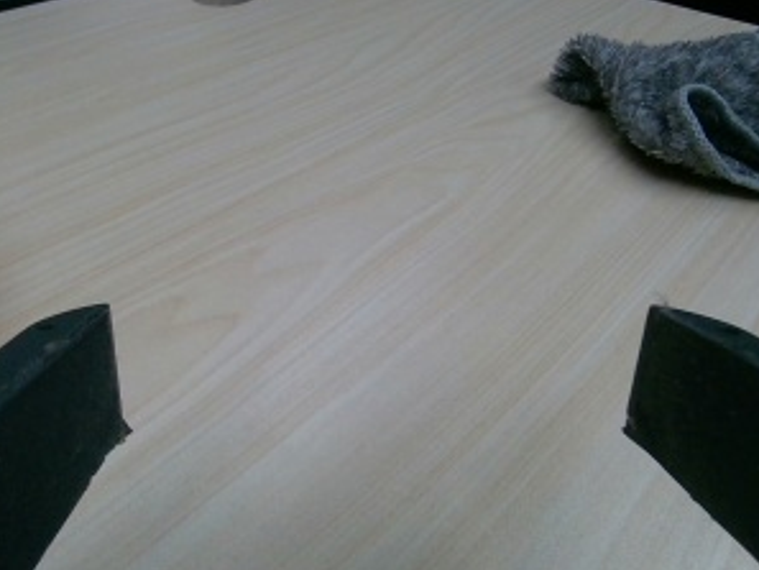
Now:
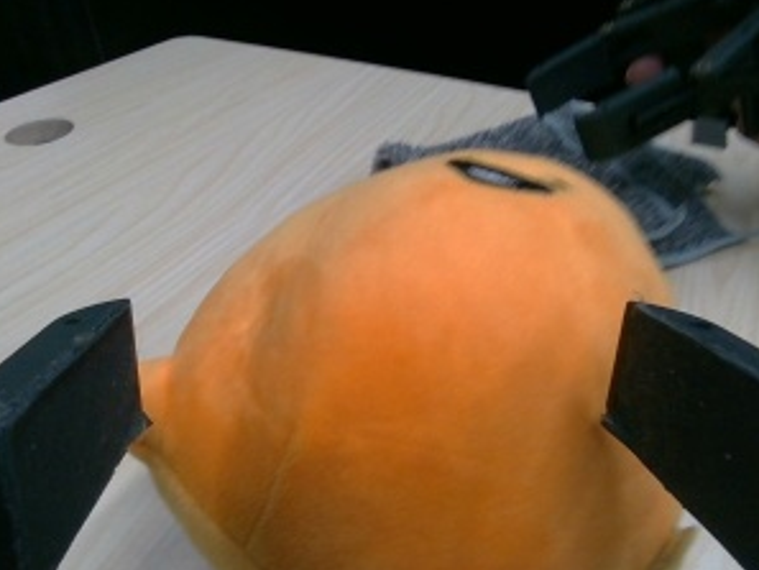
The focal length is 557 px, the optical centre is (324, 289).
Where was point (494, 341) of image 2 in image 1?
moved
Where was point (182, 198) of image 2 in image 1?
[360, 66]
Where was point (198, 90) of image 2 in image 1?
out of view
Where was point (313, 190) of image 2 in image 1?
[490, 77]
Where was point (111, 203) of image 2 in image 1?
[291, 62]
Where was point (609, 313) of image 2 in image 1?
moved
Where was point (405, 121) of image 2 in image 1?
[591, 28]
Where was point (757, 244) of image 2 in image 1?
out of view
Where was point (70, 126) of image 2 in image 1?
out of view
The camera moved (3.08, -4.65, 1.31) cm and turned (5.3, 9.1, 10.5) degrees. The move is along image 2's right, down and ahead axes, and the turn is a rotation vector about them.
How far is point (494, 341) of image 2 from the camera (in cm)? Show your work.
Match in image 1: it moved, so can't triangulate
Depth ≈ 10.3 cm
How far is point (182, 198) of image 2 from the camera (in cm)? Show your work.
Match in image 1: (360, 66)
Lens distortion: small
With the camera's turn undone = (360, 66) rotated by (-5.3, -9.1, -10.5) degrees = (236, 127)
Parallax in y = 127 - 198 = -71 px
Pixels from centre = 127 - 289 = -162 px
Depth = (focal length · move down - pixels from centre · move ahead) / parallax = (557 · (-4.65) - (-162) · 1.31) / (-71) = (-2590.05 - (-212.22)) / (-71) = -2377.83 / (-71) = 33.5 cm
